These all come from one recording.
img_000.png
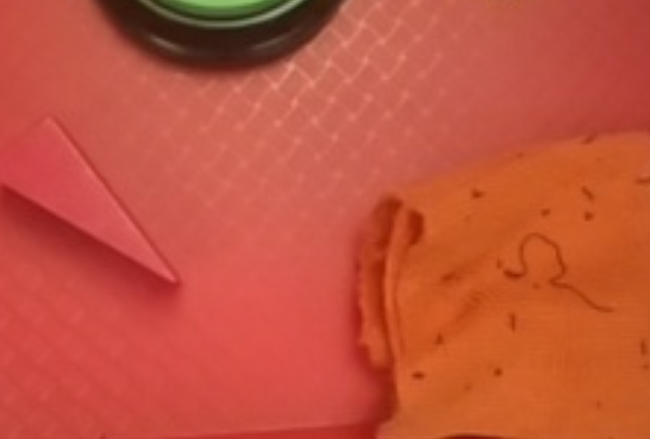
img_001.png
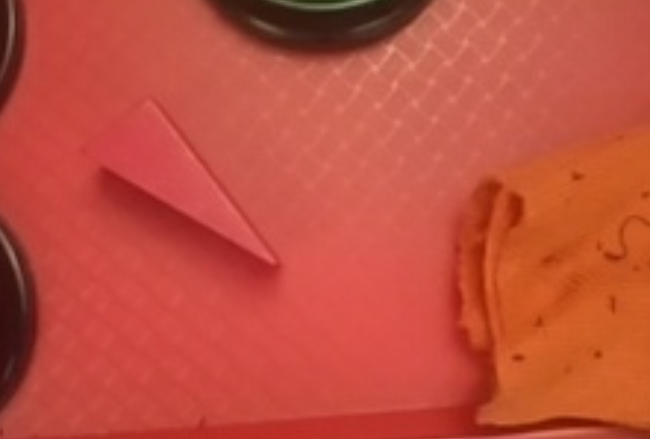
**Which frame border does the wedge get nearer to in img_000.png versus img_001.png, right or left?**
Left

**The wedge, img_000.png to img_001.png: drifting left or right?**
Right

